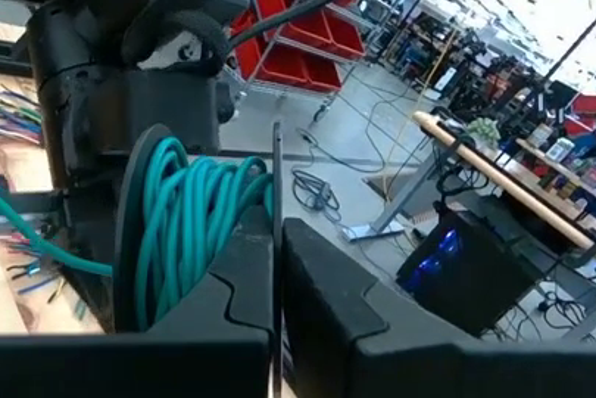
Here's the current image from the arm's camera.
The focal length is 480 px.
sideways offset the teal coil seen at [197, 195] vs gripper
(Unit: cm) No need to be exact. left: 2
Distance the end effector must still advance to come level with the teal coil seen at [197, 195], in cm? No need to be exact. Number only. 1
